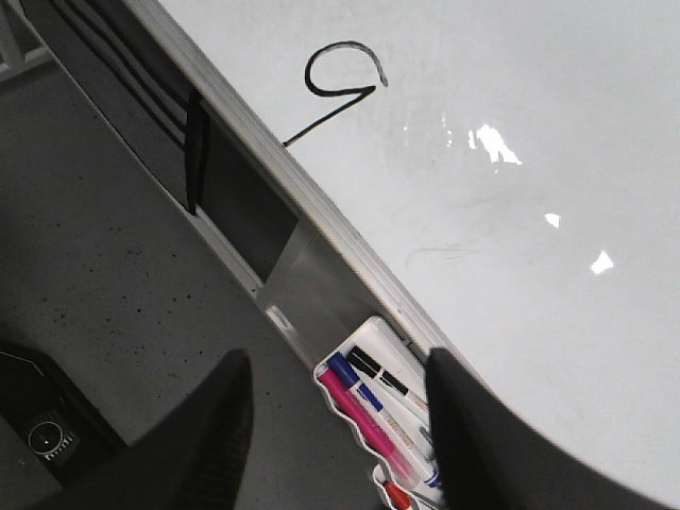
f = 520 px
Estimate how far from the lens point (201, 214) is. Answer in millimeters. Approximately 714 mm.
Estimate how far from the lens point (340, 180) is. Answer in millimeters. Approximately 339 mm.
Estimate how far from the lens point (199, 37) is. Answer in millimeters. Approximately 355 mm.
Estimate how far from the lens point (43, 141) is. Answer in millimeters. Approximately 1125 mm.
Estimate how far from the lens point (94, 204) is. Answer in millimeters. Approximately 1113 mm.
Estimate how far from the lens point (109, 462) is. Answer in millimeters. Approximately 71 mm.
